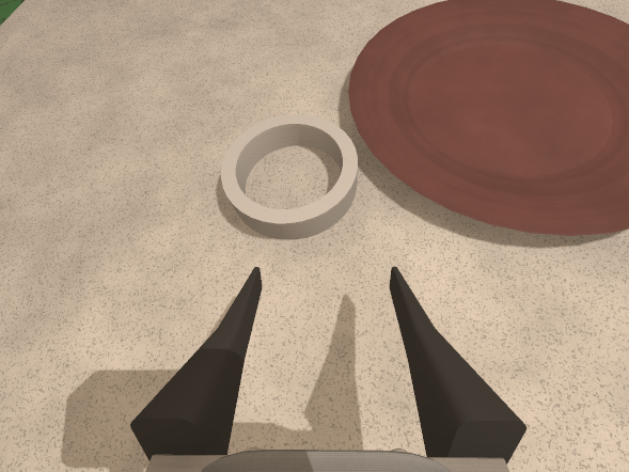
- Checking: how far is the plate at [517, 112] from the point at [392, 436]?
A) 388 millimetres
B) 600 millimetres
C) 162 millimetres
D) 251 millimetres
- D
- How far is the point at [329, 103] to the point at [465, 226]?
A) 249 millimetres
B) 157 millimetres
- B
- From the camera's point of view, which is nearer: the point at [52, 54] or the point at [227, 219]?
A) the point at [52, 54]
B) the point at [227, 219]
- B
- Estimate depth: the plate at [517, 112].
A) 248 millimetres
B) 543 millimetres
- A
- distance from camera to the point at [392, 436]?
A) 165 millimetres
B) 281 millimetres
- A
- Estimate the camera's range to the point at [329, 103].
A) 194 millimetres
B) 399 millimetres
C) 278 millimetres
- C
